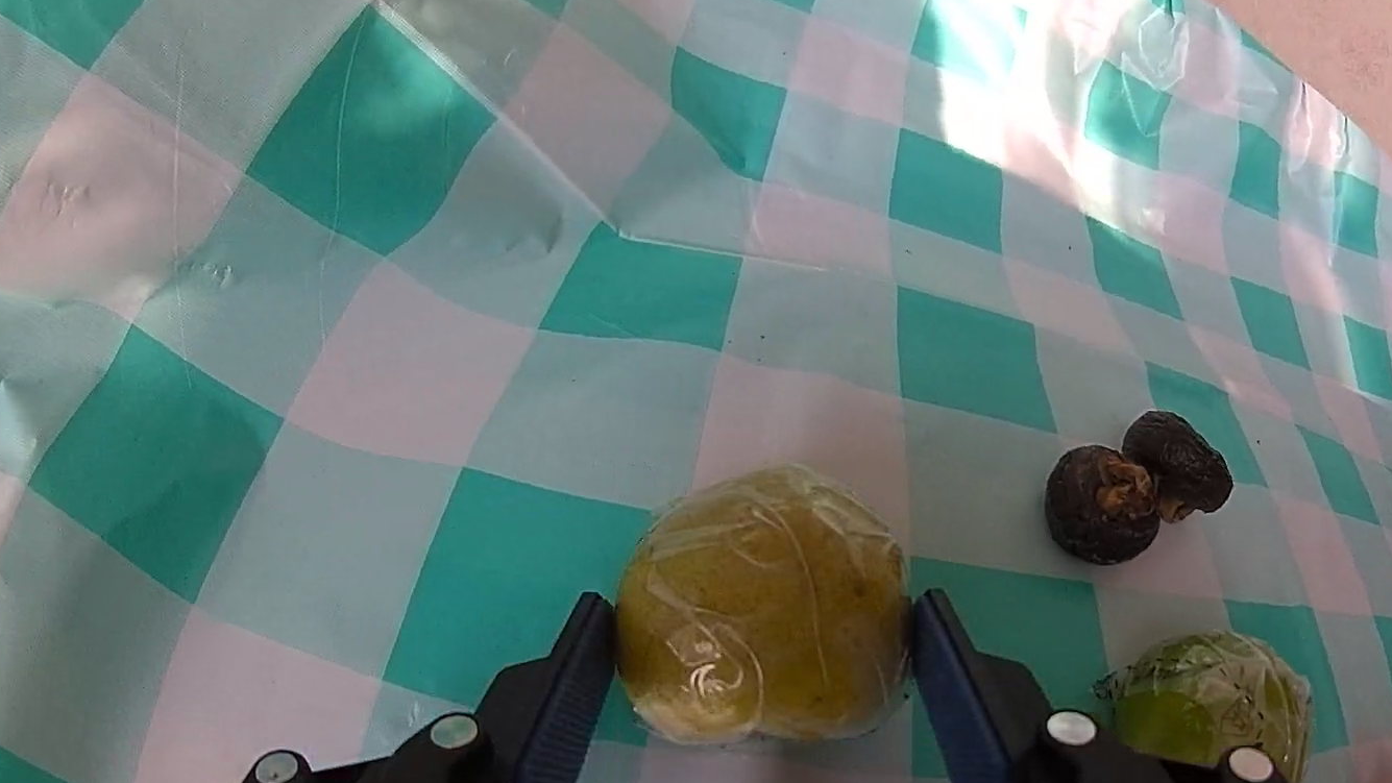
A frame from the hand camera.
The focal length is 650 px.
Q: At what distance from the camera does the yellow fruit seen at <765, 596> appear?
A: About 10.4 centimetres
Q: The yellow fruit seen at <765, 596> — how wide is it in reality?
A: About 5.2 centimetres
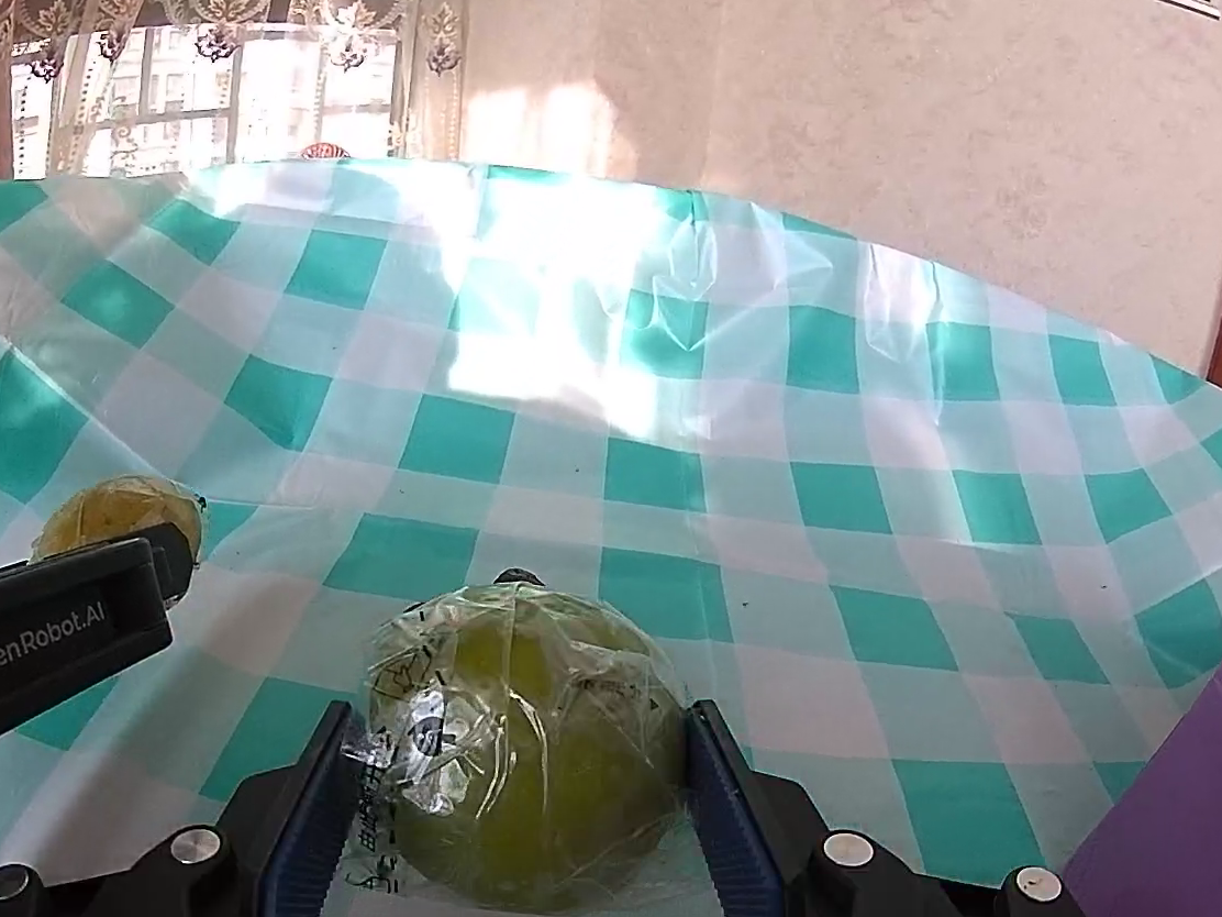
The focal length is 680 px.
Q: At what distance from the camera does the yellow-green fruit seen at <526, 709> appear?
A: About 9.5 centimetres
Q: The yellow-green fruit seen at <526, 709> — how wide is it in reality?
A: About 4.5 centimetres
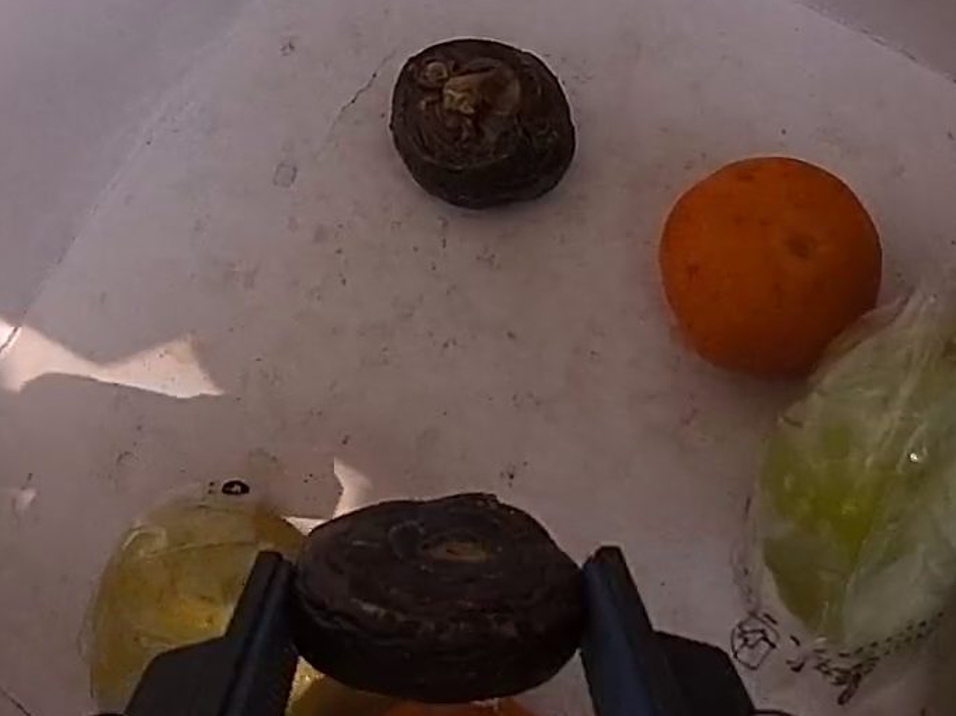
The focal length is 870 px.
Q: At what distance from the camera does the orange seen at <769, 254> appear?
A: About 13.7 centimetres
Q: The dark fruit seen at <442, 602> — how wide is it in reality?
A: About 3.9 centimetres
